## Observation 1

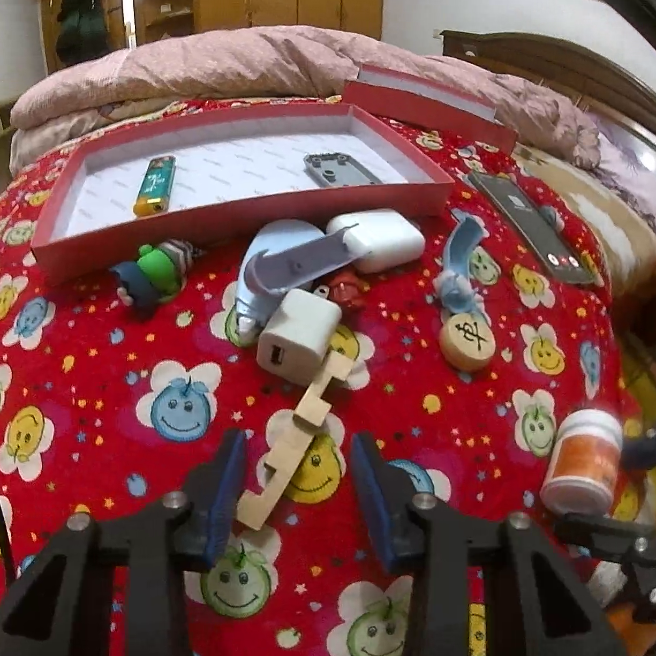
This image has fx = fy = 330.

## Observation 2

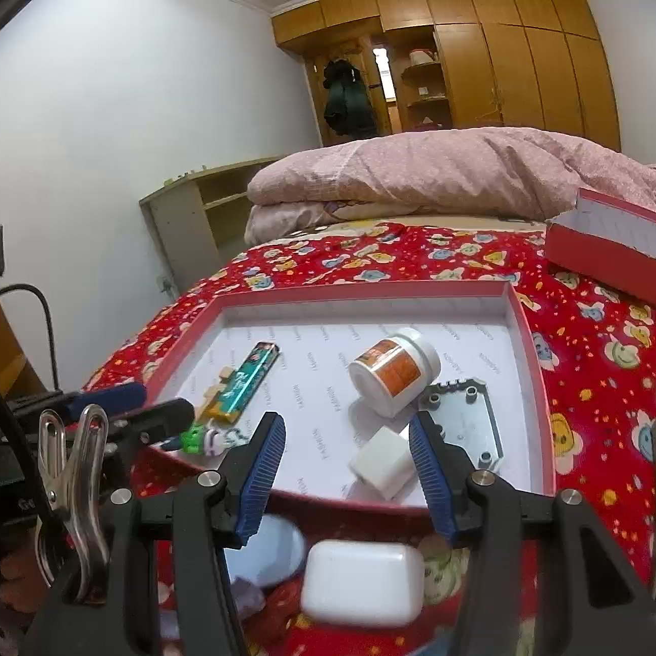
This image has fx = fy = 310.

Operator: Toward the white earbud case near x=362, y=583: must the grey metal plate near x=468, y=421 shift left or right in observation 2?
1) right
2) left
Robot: 2
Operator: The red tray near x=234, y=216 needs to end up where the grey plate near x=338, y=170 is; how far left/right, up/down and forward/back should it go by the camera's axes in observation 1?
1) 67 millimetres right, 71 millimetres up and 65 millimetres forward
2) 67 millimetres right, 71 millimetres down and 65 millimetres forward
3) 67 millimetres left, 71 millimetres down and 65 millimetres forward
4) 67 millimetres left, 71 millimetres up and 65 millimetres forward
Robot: 1
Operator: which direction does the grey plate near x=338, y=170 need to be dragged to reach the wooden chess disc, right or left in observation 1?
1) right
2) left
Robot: 1
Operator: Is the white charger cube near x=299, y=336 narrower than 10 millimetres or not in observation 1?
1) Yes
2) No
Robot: 2
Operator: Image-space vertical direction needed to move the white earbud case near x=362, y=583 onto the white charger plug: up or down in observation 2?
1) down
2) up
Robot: 2
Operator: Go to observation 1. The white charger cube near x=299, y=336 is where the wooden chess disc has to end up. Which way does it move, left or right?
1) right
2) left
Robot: 2
